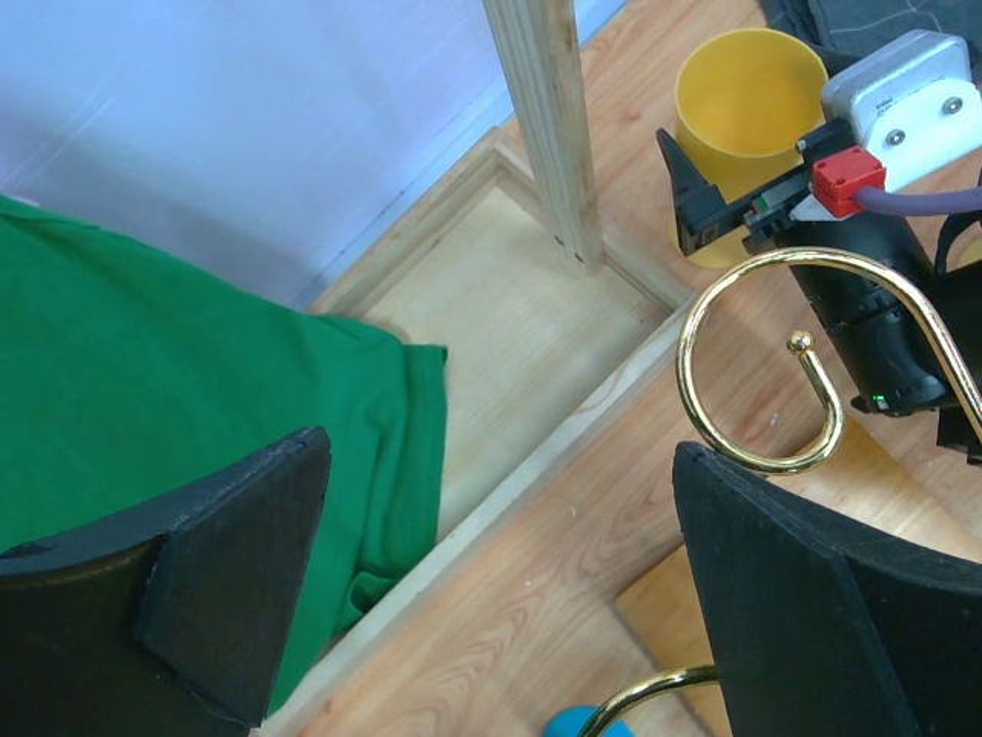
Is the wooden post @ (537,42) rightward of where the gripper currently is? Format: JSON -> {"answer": true}
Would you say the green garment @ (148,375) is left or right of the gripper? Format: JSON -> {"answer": "left"}
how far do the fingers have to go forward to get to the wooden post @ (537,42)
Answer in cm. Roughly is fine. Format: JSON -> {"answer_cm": 20}
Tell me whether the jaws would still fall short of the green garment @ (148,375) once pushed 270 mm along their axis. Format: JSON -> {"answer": false}
